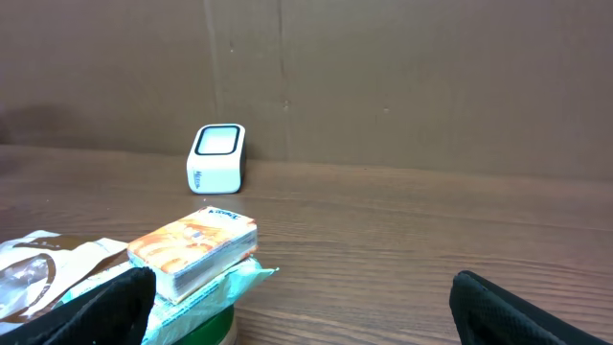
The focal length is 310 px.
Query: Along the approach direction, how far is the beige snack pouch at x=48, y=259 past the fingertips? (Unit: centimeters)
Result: Close to 20.2 centimeters.
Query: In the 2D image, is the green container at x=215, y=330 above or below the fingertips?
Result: The green container at x=215, y=330 appears below the fingertips in the 2D image.
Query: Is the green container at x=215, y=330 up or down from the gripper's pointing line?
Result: In the end effector's frame, the vertical direction toward the green container at x=215, y=330 is down.
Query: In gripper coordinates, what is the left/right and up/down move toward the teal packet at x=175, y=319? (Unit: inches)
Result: To line the gripper up with the teal packet at x=175, y=319 in its own frame, it should move 3.0 inches to the left and 3.4 inches down.
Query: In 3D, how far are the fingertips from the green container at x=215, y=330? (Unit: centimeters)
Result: The fingertips are 15.5 centimeters from the green container at x=215, y=330.
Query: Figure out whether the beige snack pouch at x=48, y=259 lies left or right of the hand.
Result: Easy: left.
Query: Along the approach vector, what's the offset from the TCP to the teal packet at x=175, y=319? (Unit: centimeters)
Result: Estimated 5.8 centimeters.
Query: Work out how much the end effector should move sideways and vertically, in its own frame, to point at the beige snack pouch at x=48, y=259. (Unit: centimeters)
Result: To center the beige snack pouch at x=48, y=259 on the tool axis, the gripper moves 29.1 centimeters to the left and 16.4 centimeters down.
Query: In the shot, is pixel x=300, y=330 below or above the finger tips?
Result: In the shot, pixel x=300, y=330 is below the finger tips.
